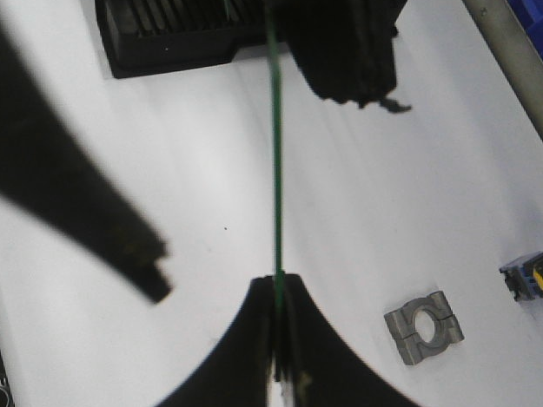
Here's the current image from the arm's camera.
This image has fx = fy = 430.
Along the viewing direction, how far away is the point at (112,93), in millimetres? ~308 millimetres
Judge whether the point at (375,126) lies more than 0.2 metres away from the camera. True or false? true
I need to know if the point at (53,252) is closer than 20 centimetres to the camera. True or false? false
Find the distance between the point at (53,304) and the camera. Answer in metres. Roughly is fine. ~0.26 metres
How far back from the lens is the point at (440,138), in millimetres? ~394 millimetres
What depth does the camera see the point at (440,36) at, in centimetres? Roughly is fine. ~43 centimetres
